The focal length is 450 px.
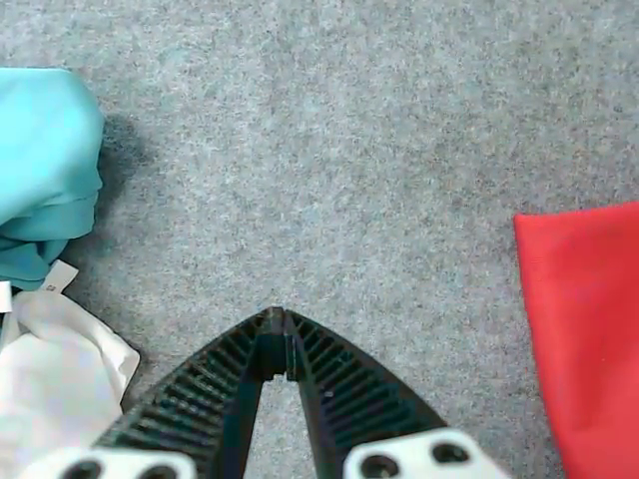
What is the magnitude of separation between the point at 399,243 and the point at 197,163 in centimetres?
11.2

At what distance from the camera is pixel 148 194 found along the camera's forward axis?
237 millimetres

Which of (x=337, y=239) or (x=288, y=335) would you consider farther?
(x=337, y=239)

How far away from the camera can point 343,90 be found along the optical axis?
22.9 centimetres

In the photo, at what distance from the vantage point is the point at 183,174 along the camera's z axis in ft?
0.774

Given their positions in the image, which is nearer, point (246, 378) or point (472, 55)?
point (246, 378)

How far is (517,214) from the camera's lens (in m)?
0.225

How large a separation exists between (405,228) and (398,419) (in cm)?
15.4

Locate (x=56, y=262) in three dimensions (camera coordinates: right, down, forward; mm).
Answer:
(-126, 14, 229)

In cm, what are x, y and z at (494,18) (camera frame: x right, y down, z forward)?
(9.1, -10.6, 22.3)

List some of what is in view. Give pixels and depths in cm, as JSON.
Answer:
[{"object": "white shirt", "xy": [45, 390], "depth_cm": 19.6}, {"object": "teal shirt", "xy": [40, 161], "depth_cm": 18.7}]

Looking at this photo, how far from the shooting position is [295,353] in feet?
0.371

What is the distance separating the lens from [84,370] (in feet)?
0.716

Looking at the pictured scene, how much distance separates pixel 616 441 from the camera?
0.728 feet

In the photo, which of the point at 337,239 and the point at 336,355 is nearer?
the point at 336,355

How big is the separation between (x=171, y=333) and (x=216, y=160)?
0.094 metres

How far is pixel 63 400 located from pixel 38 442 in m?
0.020

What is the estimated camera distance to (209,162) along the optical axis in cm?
23.5
